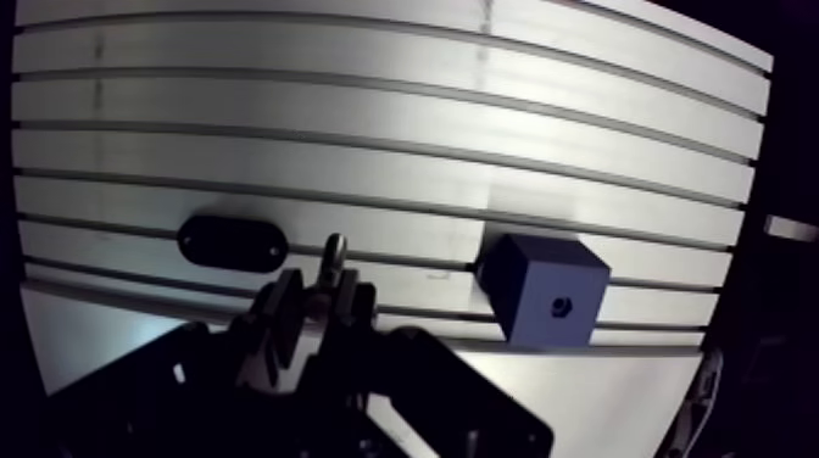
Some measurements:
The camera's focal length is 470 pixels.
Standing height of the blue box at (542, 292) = 7 centimetres.
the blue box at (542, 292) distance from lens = 35 centimetres.
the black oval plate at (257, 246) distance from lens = 39 centimetres.
